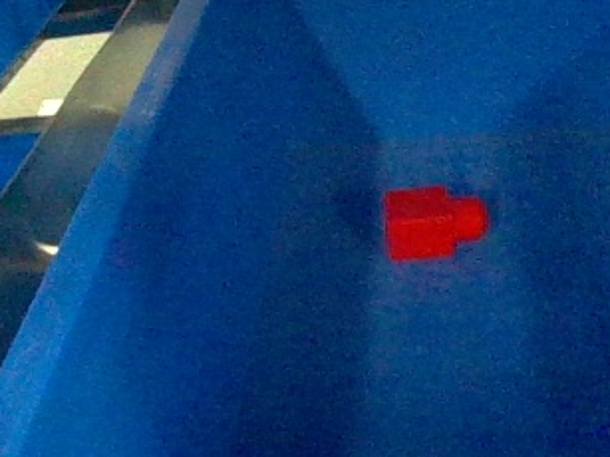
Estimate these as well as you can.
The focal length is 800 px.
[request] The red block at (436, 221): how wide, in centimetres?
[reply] 4.4 centimetres
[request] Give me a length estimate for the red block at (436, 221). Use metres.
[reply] 0.062 metres
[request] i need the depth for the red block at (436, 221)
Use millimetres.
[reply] 459 millimetres
